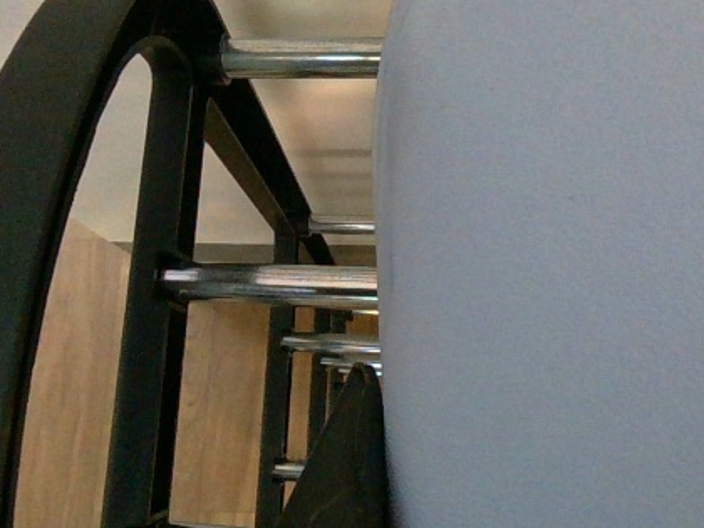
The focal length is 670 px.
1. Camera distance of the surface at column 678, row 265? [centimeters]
6.8 centimeters from the camera.
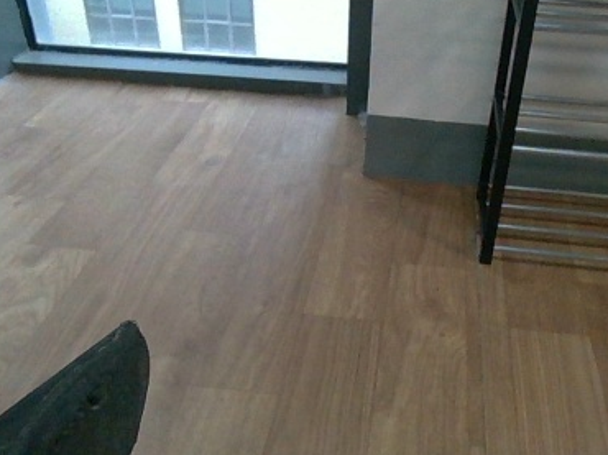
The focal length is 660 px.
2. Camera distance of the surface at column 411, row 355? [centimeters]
79.1 centimeters from the camera.
